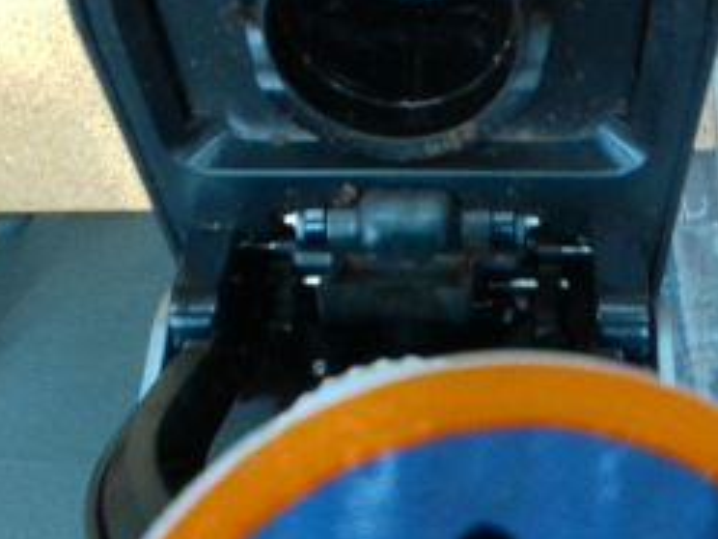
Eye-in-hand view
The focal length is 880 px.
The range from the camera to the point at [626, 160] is 184 millimeters.
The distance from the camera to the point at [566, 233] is 203 millimeters.
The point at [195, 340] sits 200 millimeters from the camera.
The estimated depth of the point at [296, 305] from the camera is 219 millimeters.
